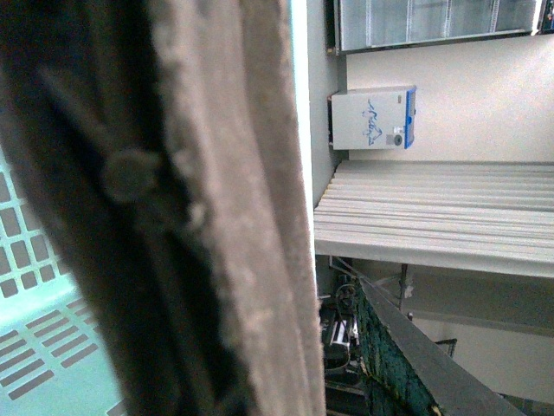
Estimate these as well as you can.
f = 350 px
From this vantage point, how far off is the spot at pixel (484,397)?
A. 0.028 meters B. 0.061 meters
B
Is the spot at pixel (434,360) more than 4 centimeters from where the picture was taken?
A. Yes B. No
A
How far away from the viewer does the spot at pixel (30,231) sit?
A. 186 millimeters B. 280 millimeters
B
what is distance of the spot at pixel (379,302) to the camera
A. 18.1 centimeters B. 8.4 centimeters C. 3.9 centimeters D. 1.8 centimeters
B
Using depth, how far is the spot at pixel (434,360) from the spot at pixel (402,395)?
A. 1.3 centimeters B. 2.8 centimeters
A
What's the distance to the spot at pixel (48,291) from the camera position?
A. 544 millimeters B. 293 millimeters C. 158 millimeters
B
